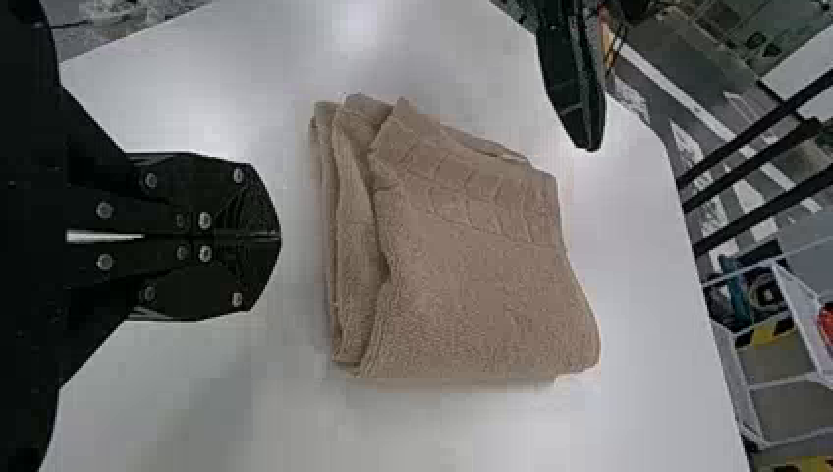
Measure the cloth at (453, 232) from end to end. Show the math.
True size: about 17.0 cm
Edge pixels: (443, 127), (469, 378)
Size in the image = sqrt((469 - 443)^2 + (378 - 127)^2) = 252 px
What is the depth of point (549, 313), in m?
0.291
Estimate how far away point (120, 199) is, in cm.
11.0
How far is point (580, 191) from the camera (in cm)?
49.7
